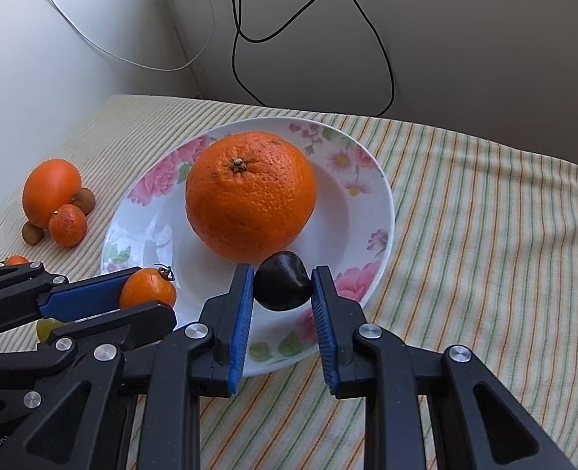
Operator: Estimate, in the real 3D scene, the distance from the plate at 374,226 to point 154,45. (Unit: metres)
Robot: 0.565 metres
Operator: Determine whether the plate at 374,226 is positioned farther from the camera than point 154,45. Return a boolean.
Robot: False
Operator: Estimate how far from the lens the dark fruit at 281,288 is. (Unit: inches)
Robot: 4.6 inches
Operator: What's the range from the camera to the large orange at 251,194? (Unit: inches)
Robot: 5.4 inches
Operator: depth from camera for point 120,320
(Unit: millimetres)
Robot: 100 millimetres
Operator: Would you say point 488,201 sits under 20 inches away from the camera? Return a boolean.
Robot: True
